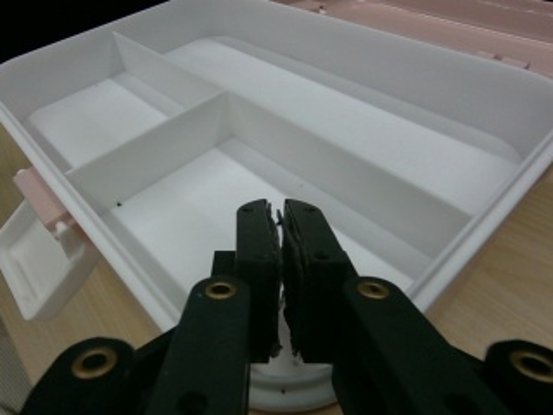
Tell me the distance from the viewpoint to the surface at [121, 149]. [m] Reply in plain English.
Roughly 0.137 meters from the viewpoint.
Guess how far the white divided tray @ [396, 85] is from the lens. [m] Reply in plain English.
It's about 0.183 meters away.
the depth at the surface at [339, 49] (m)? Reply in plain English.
It's about 0.196 meters away.
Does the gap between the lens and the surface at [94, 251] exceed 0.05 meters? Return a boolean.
true
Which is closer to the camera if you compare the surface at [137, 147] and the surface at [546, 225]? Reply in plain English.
It's the surface at [137, 147].
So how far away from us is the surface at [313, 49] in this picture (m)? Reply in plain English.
About 0.207 meters from the camera.
